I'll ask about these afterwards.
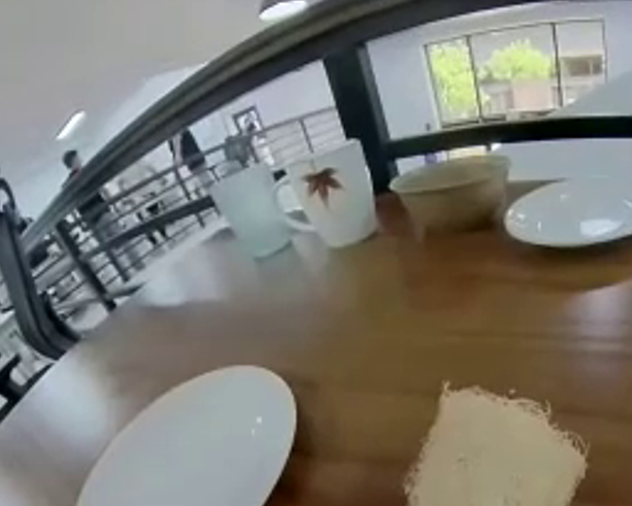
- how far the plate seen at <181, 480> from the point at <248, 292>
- That's roughly 23.2 centimetres.
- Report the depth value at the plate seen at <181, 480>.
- It's about 18.3 centimetres away.
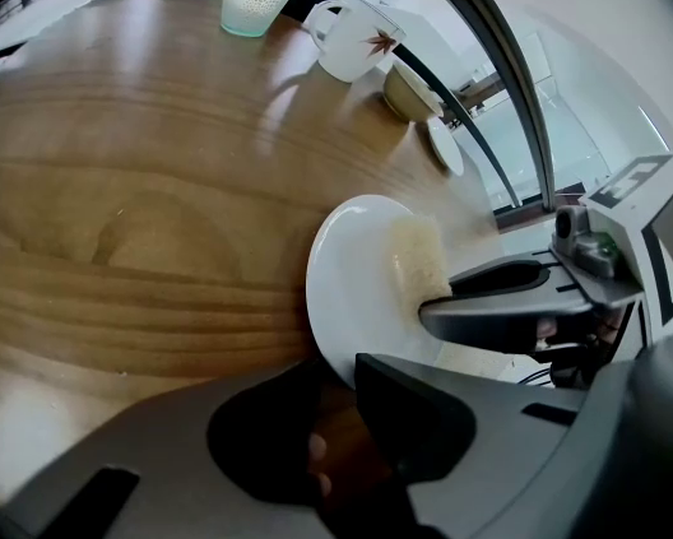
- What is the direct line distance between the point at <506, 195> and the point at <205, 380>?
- I get 389.6 centimetres.
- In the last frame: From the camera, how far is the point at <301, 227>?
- Roughly 11.7 centimetres.
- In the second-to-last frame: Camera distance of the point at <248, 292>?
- Roughly 40.3 centimetres from the viewpoint.
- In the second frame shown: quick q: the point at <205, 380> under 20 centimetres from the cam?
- Yes
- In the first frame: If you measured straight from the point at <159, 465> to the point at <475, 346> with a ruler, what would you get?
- I get 19.5 centimetres.
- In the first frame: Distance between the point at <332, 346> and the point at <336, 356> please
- 1.3 centimetres or so.
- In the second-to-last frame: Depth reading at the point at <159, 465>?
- It's about 20.3 centimetres away.
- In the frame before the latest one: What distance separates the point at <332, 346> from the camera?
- The camera is 24.0 centimetres from the point at <332, 346>.
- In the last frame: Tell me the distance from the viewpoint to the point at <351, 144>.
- About 16.2 centimetres from the camera.
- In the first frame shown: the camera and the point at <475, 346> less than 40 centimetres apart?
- Yes
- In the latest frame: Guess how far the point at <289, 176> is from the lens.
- Around 11.9 centimetres.
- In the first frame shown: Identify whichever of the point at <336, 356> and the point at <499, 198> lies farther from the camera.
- The point at <499, 198> is the more distant one.
